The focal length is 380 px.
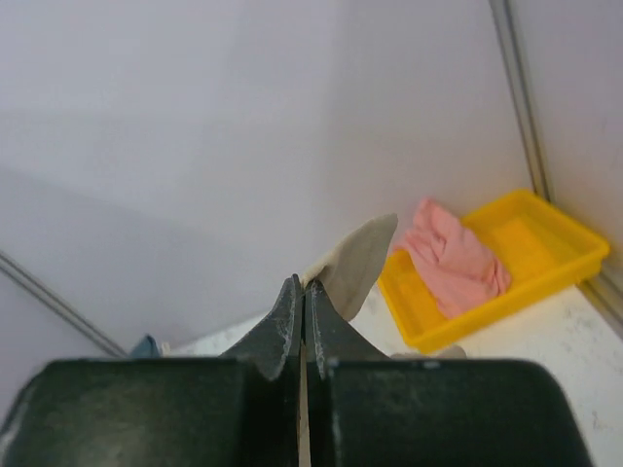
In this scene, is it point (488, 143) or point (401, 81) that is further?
point (488, 143)

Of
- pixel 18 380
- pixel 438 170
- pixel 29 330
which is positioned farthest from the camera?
pixel 29 330

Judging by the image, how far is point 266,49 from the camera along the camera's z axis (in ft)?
2.144

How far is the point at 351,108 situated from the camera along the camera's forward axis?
2.365 ft

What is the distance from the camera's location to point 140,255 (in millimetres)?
934

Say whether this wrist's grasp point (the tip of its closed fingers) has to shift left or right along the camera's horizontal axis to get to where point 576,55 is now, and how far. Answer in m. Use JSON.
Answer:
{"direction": "right", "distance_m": 0.359}

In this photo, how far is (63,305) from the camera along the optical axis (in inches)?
39.97

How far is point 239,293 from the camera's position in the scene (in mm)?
1019

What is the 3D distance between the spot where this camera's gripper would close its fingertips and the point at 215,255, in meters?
0.821

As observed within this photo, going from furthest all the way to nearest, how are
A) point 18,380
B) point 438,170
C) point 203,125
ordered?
point 18,380 > point 438,170 > point 203,125

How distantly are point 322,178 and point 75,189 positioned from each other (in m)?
0.536

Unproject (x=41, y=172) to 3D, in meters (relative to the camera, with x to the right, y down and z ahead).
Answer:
(-0.564, -0.130, 0.791)

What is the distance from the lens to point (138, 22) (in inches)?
24.63

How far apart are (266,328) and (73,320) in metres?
1.139

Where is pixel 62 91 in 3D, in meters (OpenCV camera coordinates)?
(-0.454, -0.262, 0.692)

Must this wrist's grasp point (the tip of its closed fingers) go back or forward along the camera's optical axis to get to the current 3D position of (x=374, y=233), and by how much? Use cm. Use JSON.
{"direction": "forward", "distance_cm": 4.1}

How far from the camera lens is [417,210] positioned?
0.794m

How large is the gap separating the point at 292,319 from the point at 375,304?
0.749 m

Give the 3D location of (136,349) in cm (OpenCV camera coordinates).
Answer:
(-40.5, 27.0, 88.6)

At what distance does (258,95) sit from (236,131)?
0.280ft

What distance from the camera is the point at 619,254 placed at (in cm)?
60.8

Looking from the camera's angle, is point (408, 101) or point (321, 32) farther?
point (408, 101)

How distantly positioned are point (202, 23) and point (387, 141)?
396 mm

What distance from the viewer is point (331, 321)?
0.099 meters

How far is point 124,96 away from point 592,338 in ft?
2.889

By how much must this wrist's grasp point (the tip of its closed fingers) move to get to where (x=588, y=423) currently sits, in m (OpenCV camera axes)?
(0.366, 0.226, 0.343)
